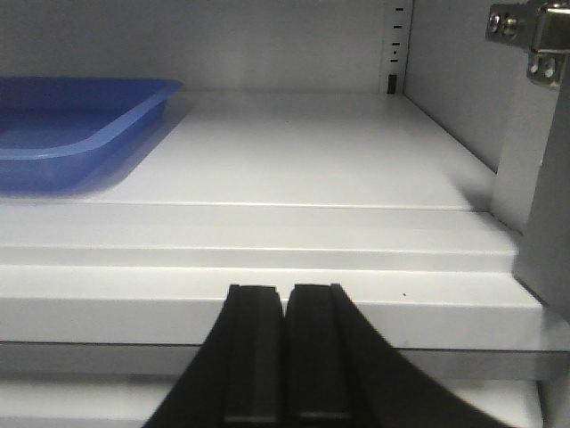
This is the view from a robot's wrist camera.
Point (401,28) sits 0.54m from the camera.
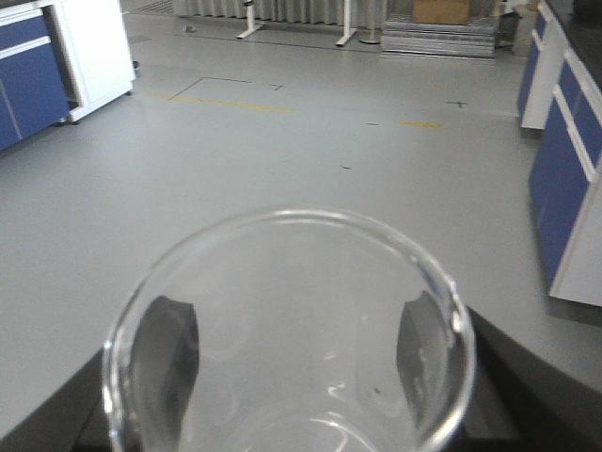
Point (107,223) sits 2.04m from the camera.
